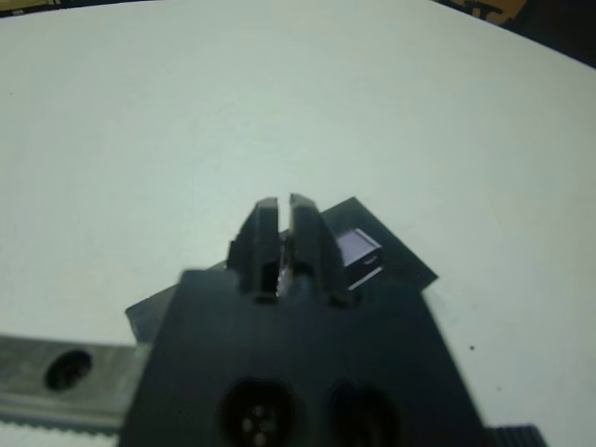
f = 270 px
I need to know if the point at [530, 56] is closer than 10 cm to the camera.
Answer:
No
